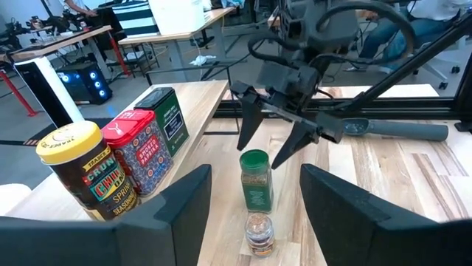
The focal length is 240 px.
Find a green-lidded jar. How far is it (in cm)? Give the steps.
Location: (256, 174)
Edges: (242, 183), (271, 180)
Span in the image = sqrt((271 - 242)**2 + (183 - 180)**2) = 29 px
Real span ~ 4.7 cm
Distance from the camera = focal length * real span / span in the image = 240 * 4.7 / 29 = 38.9 cm
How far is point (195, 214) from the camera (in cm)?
7.7
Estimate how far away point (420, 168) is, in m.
0.43
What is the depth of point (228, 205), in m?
0.44
